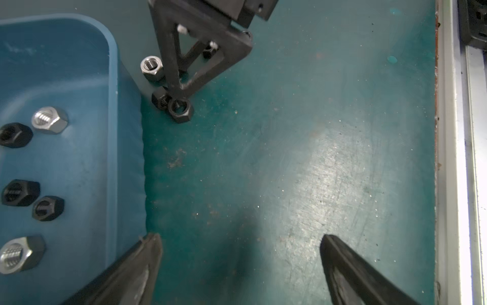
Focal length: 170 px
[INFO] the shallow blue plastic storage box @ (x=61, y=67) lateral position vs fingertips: 183 millimeters left
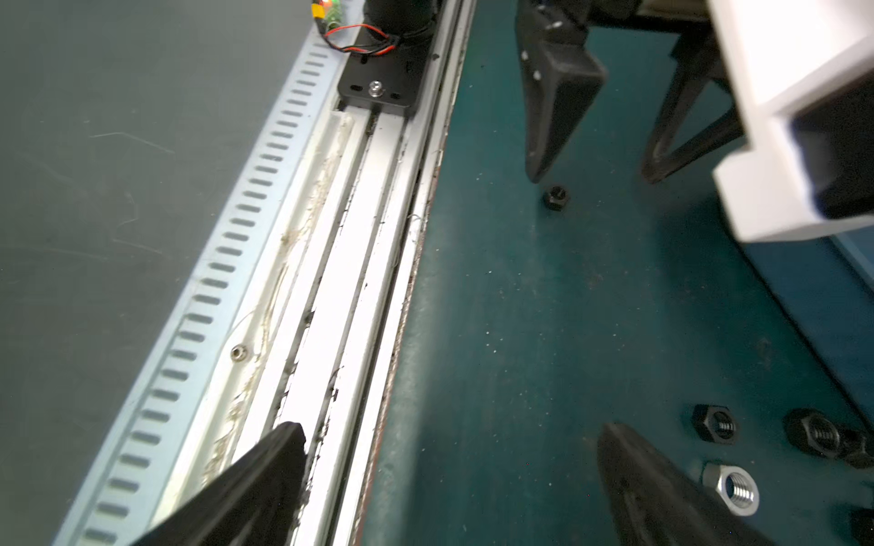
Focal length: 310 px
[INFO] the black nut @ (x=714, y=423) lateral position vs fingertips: 175 millimeters right
